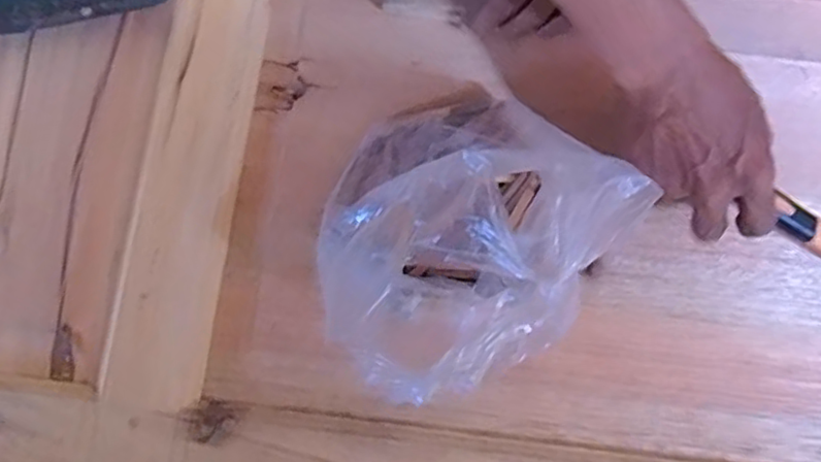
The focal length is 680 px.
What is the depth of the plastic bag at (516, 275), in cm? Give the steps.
Edges: (554, 126), (372, 388)
True size ≈ 19.8 cm
Size in pixels = √((554 - 372)² + (388 - 126)²) = 319 px
Distance from the camera = focal length × true size / size in pixels = 680 × 19.8 / 319 = 42.2 cm
